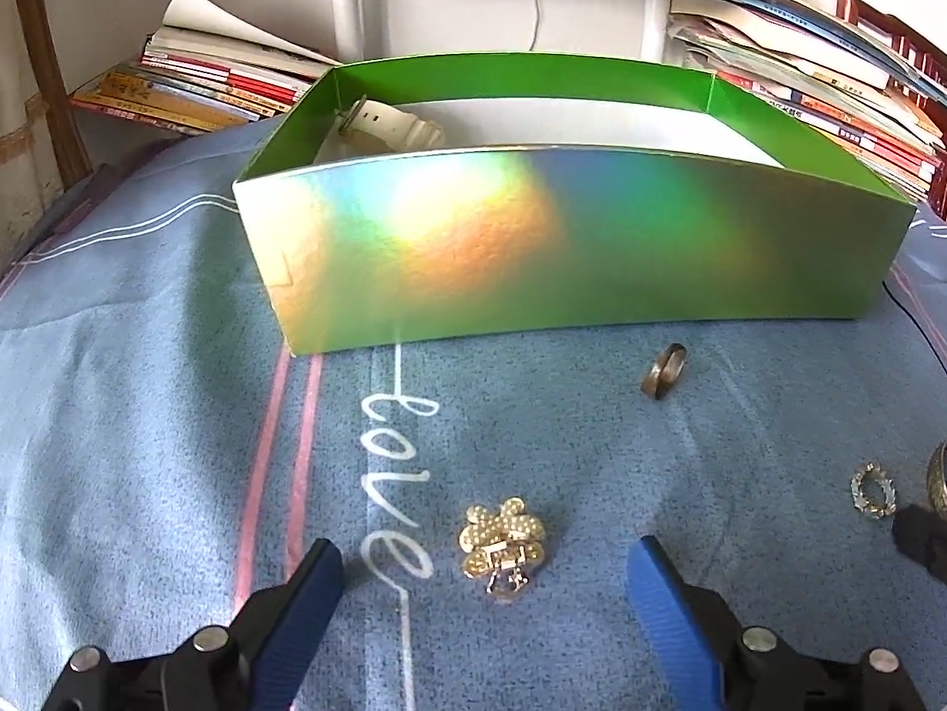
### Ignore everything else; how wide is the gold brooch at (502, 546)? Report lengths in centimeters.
2.0 centimeters

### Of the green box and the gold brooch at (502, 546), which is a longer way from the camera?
the green box

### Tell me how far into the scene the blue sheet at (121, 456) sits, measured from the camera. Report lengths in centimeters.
14.1 centimeters

